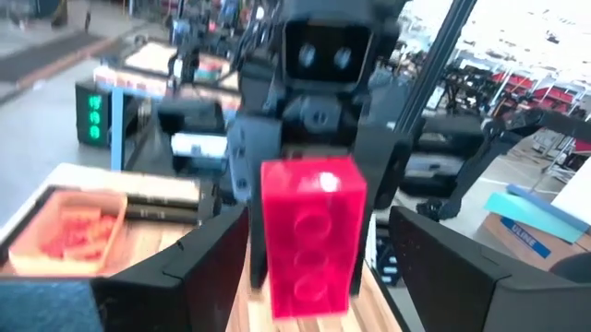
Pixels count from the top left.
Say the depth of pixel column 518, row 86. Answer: about 467.8 cm
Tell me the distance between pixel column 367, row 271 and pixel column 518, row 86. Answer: about 538.6 cm
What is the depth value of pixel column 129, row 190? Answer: about 73.7 cm
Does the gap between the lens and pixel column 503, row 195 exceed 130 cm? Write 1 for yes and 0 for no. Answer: 1
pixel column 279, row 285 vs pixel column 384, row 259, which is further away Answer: pixel column 384, row 259
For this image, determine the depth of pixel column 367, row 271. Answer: about 73.6 cm
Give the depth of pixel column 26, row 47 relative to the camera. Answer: about 375.2 cm
